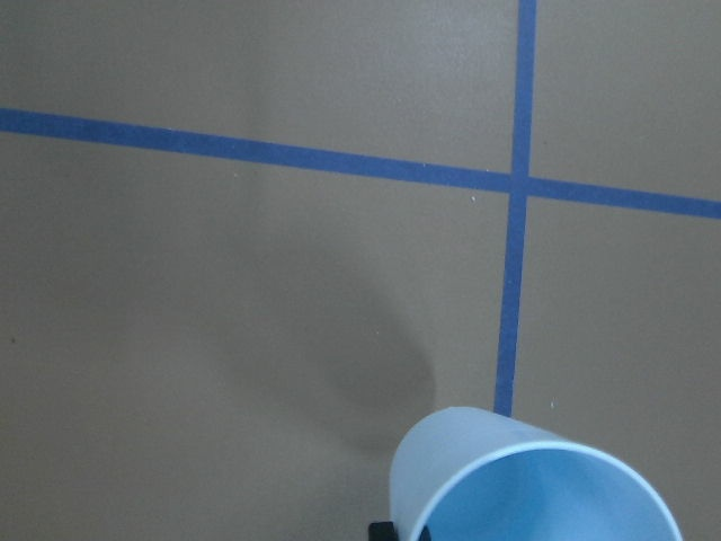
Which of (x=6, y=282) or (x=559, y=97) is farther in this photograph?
(x=559, y=97)

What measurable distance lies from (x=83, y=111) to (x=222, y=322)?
0.111 meters

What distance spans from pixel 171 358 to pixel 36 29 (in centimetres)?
15.5

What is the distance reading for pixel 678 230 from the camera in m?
0.288

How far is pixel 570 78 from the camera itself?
27.5cm

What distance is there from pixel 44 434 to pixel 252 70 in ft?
0.612

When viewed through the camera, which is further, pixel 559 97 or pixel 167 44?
pixel 559 97

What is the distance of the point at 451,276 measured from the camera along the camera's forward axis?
0.262 metres

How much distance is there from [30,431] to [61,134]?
0.424 feet

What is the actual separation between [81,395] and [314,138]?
0.512 feet

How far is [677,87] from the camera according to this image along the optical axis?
0.288 meters

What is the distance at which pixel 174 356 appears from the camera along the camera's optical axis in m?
0.237

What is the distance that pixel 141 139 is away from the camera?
0.234 metres

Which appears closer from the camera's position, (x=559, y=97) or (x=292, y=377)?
(x=292, y=377)

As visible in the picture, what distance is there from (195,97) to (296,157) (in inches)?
2.07

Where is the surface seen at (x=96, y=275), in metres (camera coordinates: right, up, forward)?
(-0.116, -0.001, 0.230)

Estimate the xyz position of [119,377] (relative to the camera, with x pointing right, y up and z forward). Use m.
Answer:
(-0.107, -0.046, 0.232)

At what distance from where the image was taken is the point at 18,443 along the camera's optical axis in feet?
0.734

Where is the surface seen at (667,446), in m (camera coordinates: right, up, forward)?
(0.169, -0.096, 0.287)

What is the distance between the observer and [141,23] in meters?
0.234

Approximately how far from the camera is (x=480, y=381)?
0.265 metres
